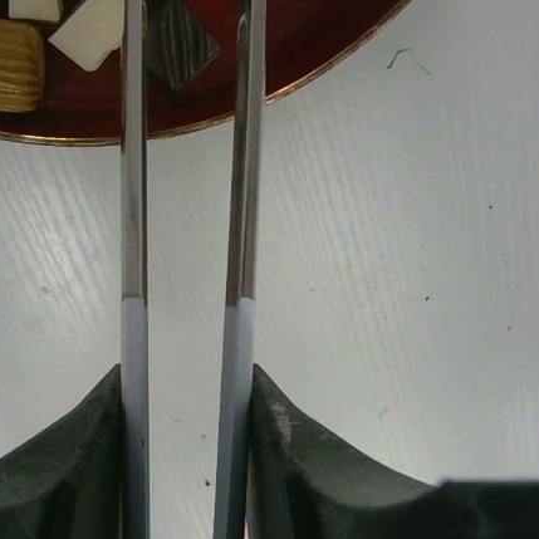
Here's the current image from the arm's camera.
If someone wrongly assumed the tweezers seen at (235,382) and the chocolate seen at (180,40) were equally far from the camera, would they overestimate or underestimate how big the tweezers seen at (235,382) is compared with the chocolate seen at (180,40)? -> overestimate
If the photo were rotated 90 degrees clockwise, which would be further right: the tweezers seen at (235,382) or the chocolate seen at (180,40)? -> the chocolate
